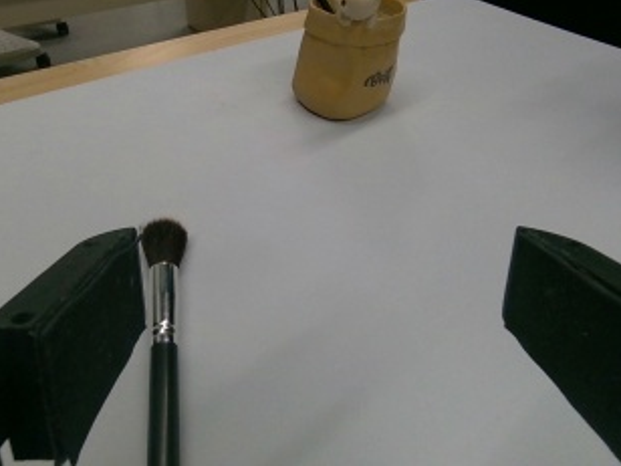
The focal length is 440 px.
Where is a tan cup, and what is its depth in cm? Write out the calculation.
Location: (347, 53)
Opposite edges: (302, 45), (397, 64)
Size in the image = sqrt((397 - 302)^2 + (64 - 45)^2) = 97 px
Physical size: about 7.5 cm
Depth = focal length * physical size / size in the image = 440 * 7.5 / 97 = 34.0 cm
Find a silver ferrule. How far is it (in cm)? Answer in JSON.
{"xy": [164, 269], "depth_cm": 22.1}
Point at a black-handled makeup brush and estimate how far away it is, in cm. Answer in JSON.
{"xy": [164, 233], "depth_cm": 23.6}
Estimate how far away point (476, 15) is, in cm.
55.4
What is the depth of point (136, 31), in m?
2.02
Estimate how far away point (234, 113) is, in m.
0.35
